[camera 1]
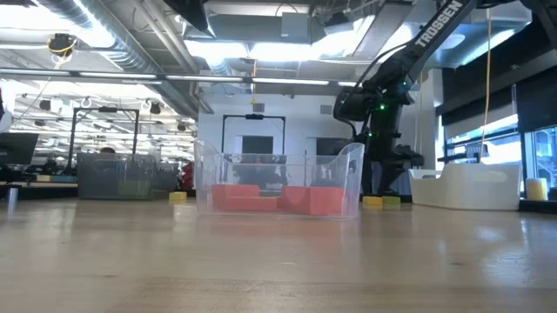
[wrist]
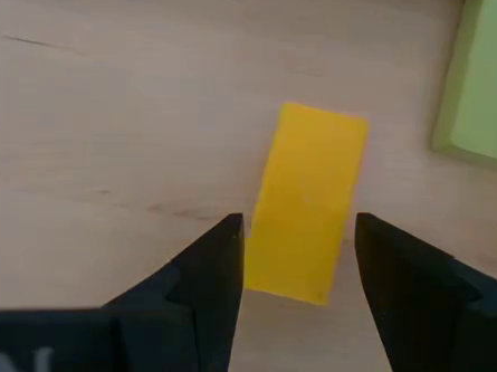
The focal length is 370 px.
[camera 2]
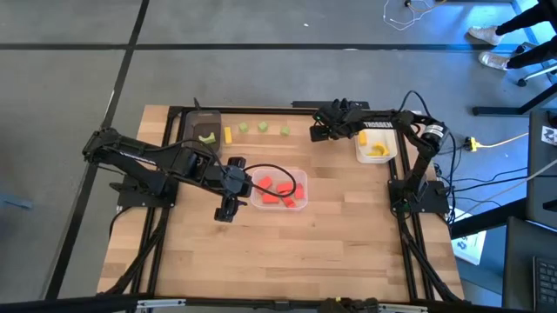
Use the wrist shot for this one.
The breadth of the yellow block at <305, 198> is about three centimetres.
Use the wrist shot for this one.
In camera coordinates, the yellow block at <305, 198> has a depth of twelve centimetres.
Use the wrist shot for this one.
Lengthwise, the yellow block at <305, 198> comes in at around six centimetres.
